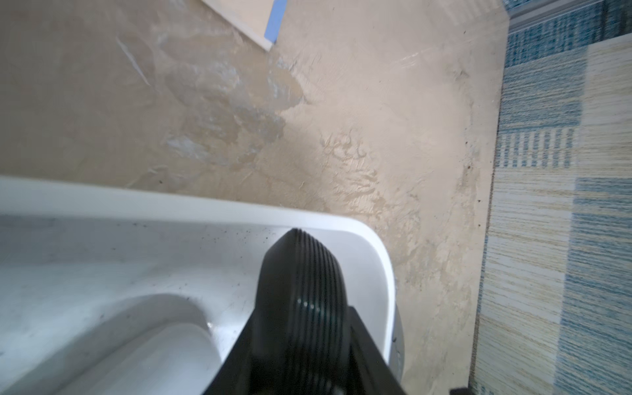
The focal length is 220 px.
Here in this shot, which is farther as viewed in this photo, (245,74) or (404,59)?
(404,59)

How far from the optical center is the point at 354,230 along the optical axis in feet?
0.31

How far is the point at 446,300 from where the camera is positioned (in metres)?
0.33

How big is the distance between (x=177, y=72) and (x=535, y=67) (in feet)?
2.15

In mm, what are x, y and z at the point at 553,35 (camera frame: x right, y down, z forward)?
(477, -282, 425)

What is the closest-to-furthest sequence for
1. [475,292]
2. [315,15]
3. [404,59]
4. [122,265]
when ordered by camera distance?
[122,265] → [315,15] → [404,59] → [475,292]

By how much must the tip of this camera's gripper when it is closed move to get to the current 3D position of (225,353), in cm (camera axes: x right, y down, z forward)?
(-4.5, 3.4, 2.8)

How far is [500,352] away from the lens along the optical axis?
44.5cm

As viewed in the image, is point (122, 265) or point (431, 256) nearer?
point (122, 265)

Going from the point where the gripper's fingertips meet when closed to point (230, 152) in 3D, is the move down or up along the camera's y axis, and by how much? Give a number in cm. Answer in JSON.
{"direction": "up", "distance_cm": 7.0}

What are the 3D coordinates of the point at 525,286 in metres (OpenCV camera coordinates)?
(0.427, 0.172, 0.429)

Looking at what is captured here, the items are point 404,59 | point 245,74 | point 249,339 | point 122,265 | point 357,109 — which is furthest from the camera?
point 404,59

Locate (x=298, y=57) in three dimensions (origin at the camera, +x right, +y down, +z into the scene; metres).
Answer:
(-0.005, -0.079, 0.139)

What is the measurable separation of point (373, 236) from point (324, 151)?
7.7 centimetres

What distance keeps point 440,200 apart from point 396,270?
0.11 metres

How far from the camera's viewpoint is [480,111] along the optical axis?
34.9 cm

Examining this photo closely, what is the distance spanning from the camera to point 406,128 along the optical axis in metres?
0.22

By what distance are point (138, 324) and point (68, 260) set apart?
3.8cm

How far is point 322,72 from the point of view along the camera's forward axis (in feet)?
0.50

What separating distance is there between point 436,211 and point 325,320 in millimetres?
269

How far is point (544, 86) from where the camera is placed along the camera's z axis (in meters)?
0.44

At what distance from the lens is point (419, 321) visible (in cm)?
27.8

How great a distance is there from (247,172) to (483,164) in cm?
42.4

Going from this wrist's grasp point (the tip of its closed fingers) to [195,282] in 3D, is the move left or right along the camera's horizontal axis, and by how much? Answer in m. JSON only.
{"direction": "left", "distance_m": 0.056}

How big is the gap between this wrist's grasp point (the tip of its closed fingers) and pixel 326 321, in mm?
37

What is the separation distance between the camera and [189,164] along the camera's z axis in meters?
0.11

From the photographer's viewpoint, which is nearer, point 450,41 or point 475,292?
point 450,41
